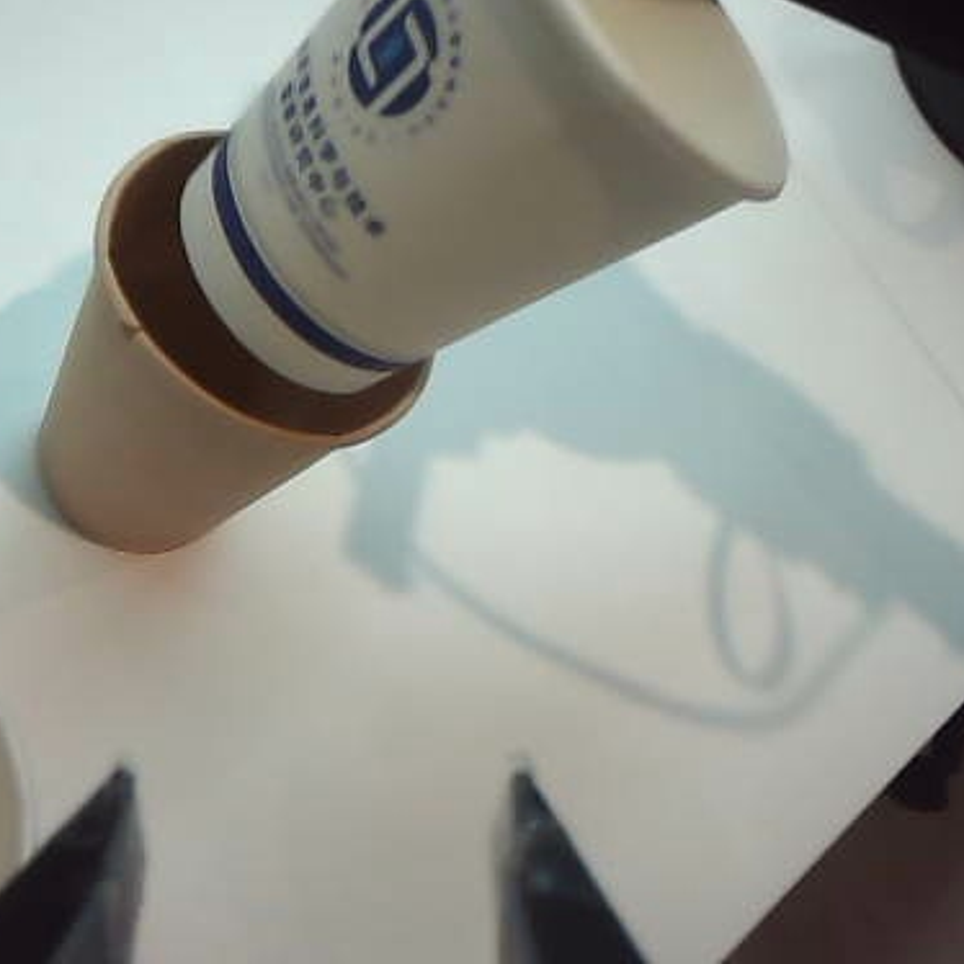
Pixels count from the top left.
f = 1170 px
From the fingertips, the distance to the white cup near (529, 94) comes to 9.8 centimetres.
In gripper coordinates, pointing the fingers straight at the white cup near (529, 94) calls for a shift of 2.1 centimetres to the right and 3.3 centimetres up.
